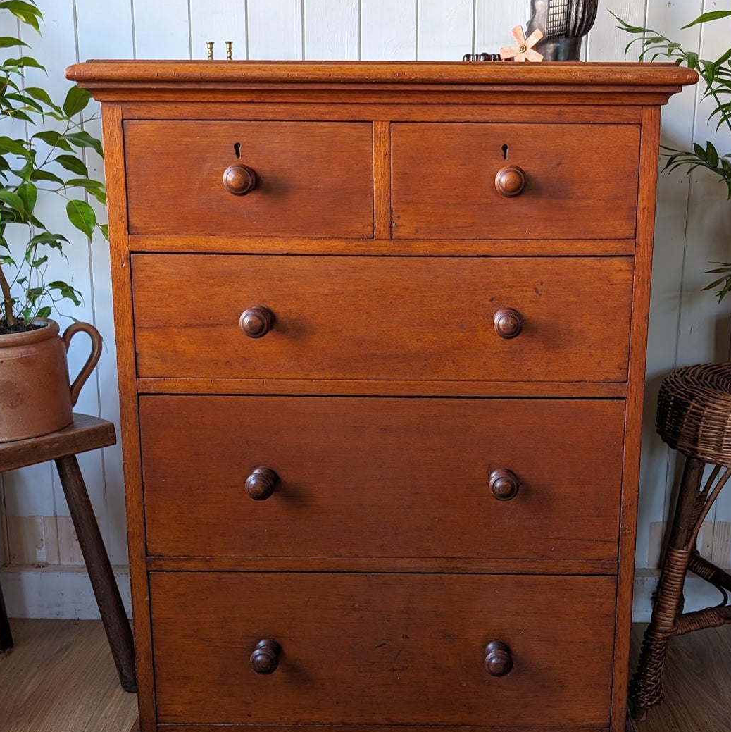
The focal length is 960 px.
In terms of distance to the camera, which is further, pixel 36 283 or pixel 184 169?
pixel 36 283

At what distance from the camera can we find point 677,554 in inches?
65.1

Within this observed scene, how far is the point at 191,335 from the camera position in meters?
1.36

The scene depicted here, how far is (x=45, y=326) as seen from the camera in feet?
5.35

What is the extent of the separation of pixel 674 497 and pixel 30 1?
5.02 ft

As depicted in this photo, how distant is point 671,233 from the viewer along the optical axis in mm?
1886

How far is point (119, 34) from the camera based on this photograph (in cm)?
185

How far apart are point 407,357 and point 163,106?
1.54 ft

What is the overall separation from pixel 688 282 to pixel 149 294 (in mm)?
1094

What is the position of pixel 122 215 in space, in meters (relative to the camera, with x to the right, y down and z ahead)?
(-0.33, -0.20, 1.33)

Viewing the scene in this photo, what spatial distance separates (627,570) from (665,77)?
69 cm

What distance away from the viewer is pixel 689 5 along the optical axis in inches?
70.4

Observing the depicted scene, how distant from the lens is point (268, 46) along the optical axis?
1.83m

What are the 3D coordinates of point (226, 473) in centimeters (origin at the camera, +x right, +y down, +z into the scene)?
(-20, 16, 140)

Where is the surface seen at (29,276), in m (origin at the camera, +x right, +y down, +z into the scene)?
(-0.66, -0.17, 1.90)

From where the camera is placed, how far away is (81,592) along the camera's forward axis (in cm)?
207

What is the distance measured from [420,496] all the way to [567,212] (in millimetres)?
451

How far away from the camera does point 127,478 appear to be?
1.41 metres

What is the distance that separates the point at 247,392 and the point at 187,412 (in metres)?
0.09

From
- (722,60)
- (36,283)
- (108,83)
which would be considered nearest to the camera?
(108,83)

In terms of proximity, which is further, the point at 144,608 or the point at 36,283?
the point at 36,283

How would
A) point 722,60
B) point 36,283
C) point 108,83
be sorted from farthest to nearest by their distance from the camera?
point 36,283
point 722,60
point 108,83
